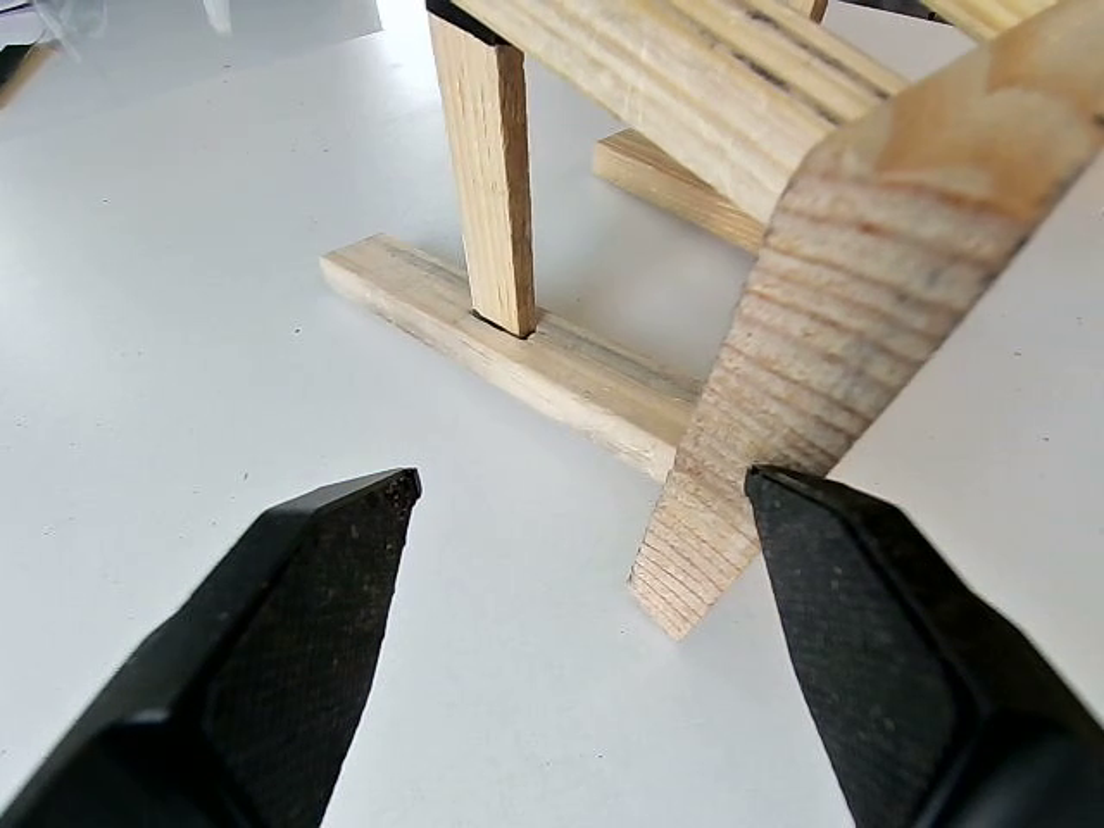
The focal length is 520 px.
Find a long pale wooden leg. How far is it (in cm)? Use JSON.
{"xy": [899, 219], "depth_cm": 6.6}
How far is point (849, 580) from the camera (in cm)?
6.6
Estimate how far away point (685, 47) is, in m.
0.082
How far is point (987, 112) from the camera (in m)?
0.061
